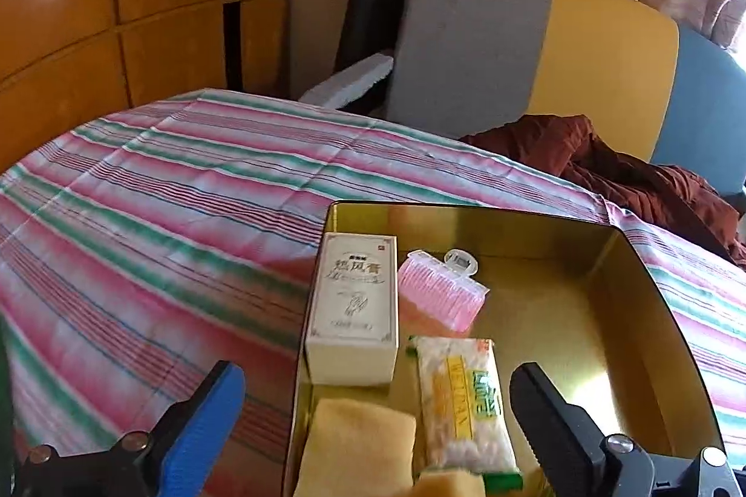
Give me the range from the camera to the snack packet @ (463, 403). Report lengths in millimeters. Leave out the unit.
203
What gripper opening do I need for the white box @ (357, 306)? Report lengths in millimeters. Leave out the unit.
53
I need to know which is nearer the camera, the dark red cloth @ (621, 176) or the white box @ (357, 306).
white box
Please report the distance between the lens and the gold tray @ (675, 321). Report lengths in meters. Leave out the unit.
0.219
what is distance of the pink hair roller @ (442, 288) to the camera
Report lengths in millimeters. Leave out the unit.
262
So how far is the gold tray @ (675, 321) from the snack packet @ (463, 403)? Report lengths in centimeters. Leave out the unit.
18.8
